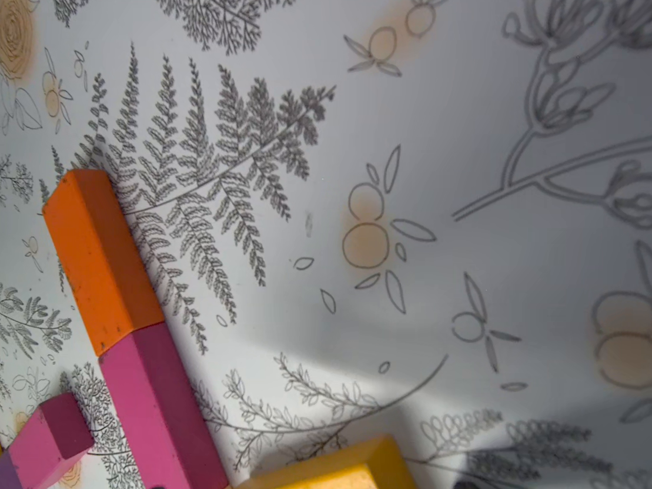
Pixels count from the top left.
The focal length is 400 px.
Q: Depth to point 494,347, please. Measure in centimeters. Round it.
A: The depth is 9 cm.
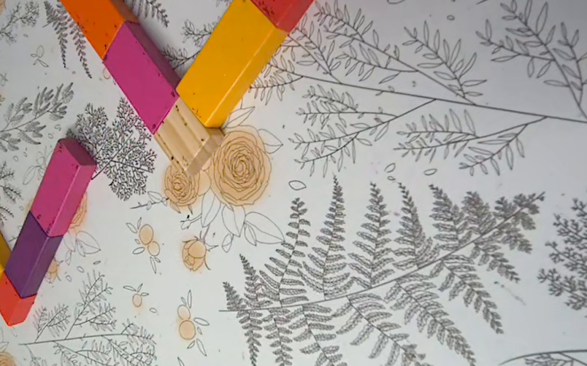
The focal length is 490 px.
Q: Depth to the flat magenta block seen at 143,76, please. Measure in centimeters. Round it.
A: The depth is 28 cm.
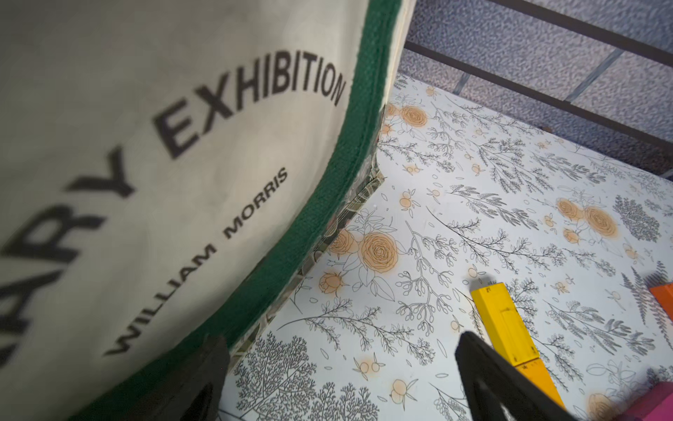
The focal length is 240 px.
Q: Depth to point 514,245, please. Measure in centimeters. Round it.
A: The depth is 26 cm.
